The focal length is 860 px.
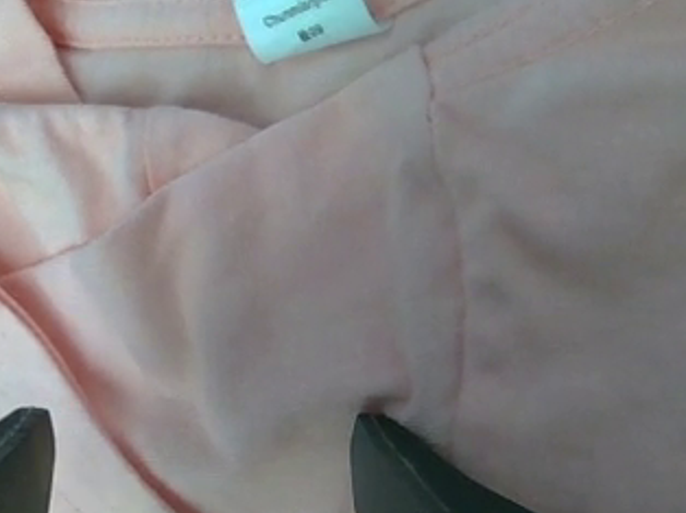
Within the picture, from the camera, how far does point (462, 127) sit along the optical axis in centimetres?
14.0

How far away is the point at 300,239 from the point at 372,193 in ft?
0.050

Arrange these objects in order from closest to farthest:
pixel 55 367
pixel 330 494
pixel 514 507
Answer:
pixel 514 507, pixel 330 494, pixel 55 367

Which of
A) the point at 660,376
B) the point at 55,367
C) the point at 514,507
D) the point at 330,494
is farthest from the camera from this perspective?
the point at 55,367

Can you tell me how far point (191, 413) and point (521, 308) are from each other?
0.208ft

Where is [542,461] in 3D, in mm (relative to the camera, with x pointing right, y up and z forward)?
(30, -31, 132)

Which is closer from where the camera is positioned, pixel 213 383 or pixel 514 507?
pixel 514 507

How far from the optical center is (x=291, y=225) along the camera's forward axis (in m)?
0.153

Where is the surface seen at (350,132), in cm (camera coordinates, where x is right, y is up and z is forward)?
(0.1, 2.1, 14.9)

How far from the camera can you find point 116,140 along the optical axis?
16.8cm

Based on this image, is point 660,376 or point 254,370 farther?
point 254,370

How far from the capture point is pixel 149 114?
165 mm

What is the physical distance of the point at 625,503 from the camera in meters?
0.127

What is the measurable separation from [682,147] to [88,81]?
0.359 ft

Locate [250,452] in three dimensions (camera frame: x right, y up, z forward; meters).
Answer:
(-0.017, -0.035, 0.151)

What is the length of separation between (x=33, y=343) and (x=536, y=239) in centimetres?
10.4

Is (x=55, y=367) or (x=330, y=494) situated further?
(x=55, y=367)

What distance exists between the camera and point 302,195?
0.152 m

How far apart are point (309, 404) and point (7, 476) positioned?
0.054 meters

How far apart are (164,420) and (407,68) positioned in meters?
0.077

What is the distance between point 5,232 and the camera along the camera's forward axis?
0.180m

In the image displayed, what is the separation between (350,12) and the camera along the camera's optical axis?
0.484 ft

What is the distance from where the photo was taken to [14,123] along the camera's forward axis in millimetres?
171
